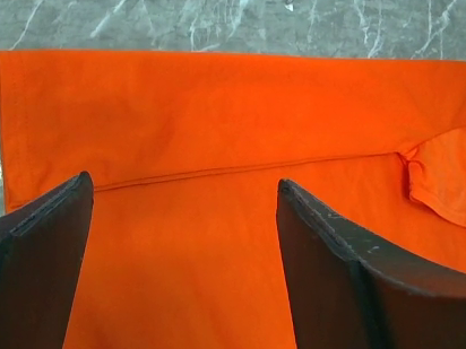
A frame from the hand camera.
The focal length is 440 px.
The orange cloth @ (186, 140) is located 0.195 m from the end effector's fingertips.
